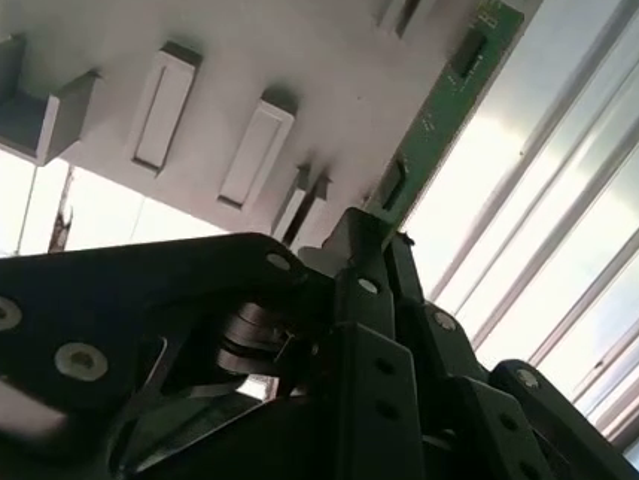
Please identify which of the memory stick seen at (440,115) and the grey holder plate seen at (230,32) is nearest the camera.
The memory stick

What is the depth value of the spot at (562,51)?
26.5 centimetres

Depth to the spot at (136,360), please.
7.9 centimetres

Give me the direct distance from the grey holder plate seen at (230,32) to the memory stick seen at (440,115).
13.3 centimetres

At what distance from the camera does the spot at (78,334) appear?
7.8 centimetres

Depth to the spot at (566,133), please.
28.3 centimetres

